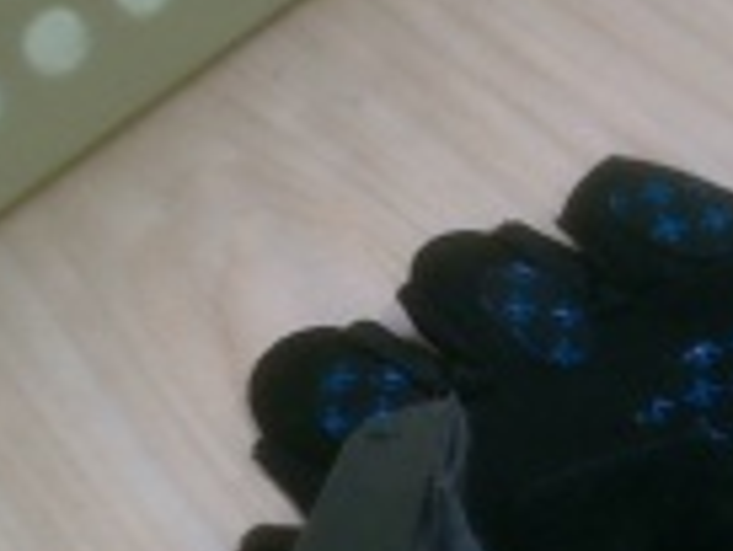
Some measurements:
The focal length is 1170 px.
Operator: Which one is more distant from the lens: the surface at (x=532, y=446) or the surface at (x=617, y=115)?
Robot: the surface at (x=617, y=115)
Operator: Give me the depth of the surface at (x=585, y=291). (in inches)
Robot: roughly 5.9 inches
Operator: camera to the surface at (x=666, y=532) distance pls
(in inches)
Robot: roughly 4.5 inches
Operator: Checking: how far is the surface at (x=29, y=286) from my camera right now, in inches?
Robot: roughly 7.0 inches
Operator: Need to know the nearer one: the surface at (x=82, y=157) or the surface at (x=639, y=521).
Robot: the surface at (x=639, y=521)
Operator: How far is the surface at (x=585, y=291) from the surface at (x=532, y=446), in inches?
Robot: roughly 1.1 inches
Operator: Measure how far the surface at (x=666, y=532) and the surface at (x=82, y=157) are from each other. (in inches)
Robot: roughly 4.5 inches
